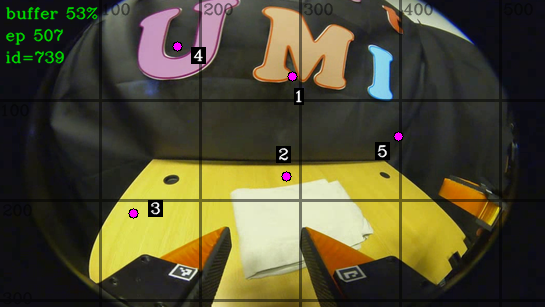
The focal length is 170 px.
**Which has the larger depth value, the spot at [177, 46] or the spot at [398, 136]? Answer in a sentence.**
Of the spot at [177, 46] and the spot at [398, 136], the one with the larger depth is the spot at [398, 136].

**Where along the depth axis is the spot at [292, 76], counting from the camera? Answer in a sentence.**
The range from the camera to the spot at [292, 76] is 43.7 cm.

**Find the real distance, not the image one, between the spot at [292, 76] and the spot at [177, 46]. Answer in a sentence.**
A straight line from the spot at [292, 76] to the spot at [177, 46] would be 35.4 cm long.

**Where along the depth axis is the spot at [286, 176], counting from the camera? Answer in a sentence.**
The spot at [286, 176] appears at a camera distance of 55.2 cm.

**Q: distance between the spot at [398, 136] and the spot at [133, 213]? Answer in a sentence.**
Measured in 3D, the distance from the spot at [398, 136] to the spot at [133, 213] is 105.5 cm.

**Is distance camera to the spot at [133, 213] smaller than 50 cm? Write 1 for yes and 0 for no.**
1

